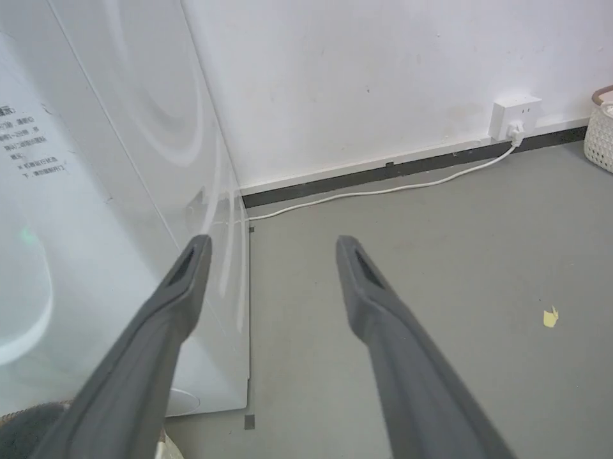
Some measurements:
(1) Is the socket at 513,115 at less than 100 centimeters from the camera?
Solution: yes
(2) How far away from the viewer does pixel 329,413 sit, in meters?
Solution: Roughly 0.470 meters.
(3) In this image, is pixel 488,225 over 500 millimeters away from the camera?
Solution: yes
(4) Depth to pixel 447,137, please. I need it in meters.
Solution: I'd estimate 0.822 meters.
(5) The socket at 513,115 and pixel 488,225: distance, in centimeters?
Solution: Looks like 28.6 centimeters.
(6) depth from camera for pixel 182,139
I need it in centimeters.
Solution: 38.5 centimeters.
